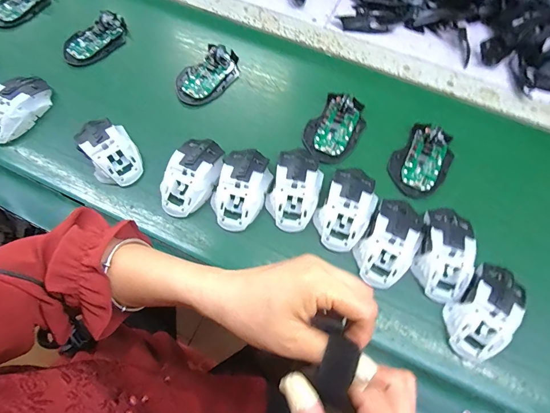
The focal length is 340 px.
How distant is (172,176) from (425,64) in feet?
1.470

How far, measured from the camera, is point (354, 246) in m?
0.429

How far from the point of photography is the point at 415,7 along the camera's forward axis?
598mm

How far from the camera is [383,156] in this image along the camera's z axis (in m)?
0.490

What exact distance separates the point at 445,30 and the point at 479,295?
0.454 meters

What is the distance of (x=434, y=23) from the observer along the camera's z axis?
0.595m

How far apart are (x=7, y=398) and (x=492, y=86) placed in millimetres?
701

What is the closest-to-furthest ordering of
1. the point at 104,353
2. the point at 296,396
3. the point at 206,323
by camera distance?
the point at 296,396 → the point at 104,353 → the point at 206,323

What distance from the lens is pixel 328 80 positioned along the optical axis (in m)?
0.544

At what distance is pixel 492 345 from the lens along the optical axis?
389 mm

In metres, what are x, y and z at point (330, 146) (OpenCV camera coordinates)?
(0.078, -0.086, 0.487)

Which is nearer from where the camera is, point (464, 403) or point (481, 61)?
point (464, 403)

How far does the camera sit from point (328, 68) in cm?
55.6

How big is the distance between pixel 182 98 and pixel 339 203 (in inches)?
11.42

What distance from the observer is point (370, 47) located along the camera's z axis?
22.91 inches

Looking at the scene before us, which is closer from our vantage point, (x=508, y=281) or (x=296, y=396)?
(x=296, y=396)

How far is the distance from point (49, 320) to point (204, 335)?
84.0 centimetres

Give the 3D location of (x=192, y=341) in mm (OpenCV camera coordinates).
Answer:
(-266, 433, 1065)

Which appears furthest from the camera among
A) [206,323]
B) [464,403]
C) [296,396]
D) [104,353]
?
[206,323]

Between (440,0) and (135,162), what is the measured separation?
22.57 inches

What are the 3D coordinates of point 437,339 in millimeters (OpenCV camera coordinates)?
(188, 155, 406)

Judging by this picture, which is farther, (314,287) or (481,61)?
(481,61)

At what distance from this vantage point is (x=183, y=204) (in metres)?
0.431
